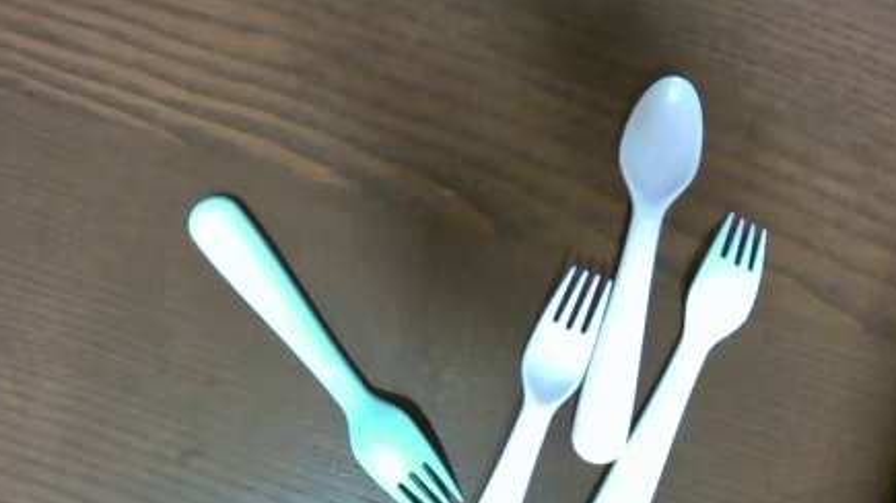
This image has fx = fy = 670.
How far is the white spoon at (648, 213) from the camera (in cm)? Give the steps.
Physical size ≈ 15.8 cm
Endpoints: (607, 463), (672, 77)
Size in the image = √((672 − 607)² + (463 − 77)²) = 391 px
Distance = focal length × physical size / size in the image = 670 × 15.8 / 391 = 27.1 cm
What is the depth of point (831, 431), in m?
0.276
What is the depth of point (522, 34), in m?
0.285
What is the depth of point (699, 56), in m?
0.288
